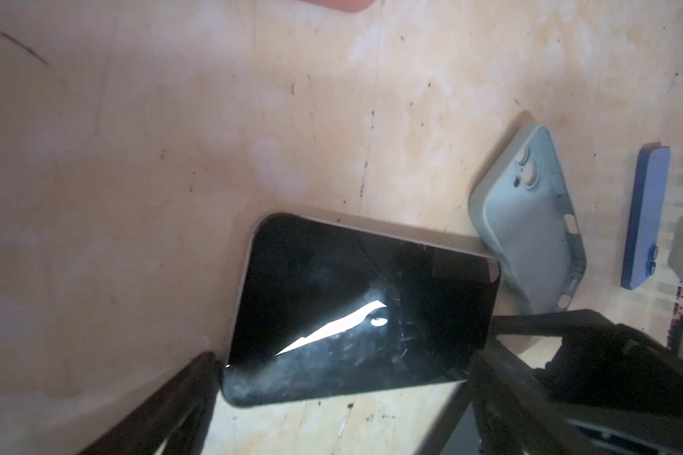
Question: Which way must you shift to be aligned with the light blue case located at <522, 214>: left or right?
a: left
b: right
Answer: b

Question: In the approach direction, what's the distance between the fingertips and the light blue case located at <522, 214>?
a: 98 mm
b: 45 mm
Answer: a

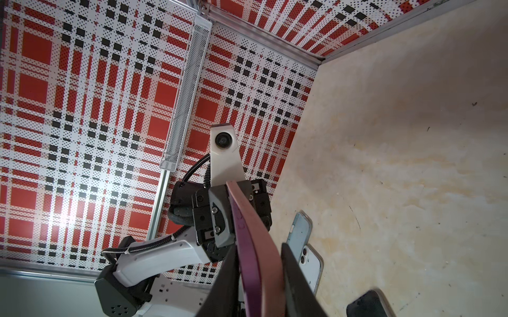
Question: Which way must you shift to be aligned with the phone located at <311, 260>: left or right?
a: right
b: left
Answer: a

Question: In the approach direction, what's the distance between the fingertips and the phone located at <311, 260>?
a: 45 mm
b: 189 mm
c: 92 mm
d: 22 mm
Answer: b

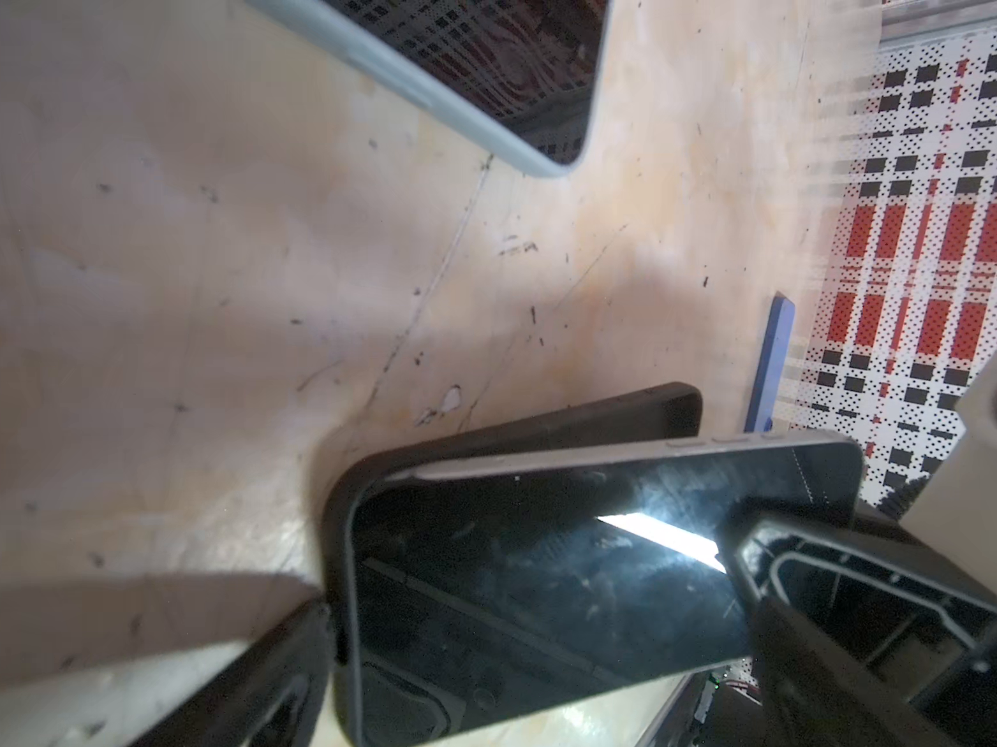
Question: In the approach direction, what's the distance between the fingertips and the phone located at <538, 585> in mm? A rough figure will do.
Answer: 16 mm

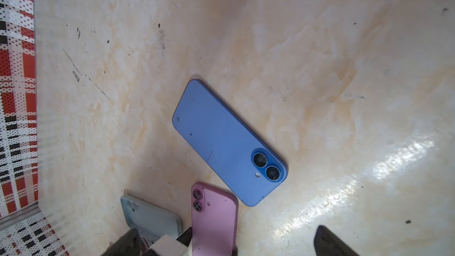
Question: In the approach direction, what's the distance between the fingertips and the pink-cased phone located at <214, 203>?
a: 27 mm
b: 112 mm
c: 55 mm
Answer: b

